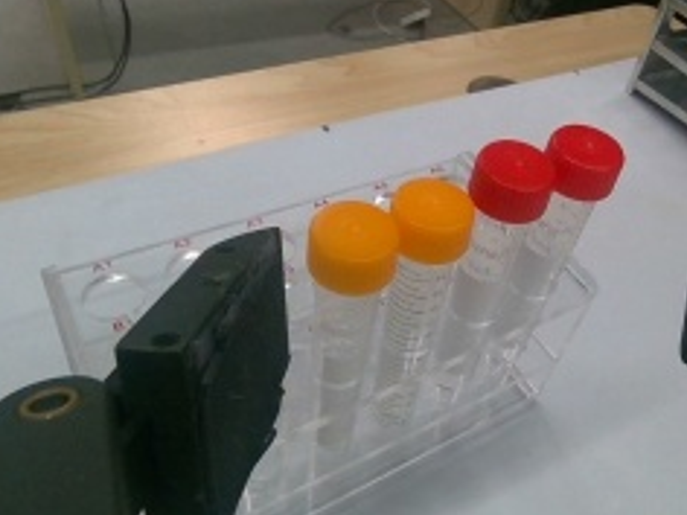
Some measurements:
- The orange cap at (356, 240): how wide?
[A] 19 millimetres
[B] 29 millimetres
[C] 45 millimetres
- A
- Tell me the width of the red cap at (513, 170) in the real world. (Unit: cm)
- 1.9 centimetres.
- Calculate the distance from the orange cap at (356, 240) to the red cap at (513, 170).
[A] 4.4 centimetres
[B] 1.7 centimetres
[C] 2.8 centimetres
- A
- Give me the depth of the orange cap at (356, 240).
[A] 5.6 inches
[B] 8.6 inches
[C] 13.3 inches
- A
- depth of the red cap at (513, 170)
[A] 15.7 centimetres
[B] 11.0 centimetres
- A
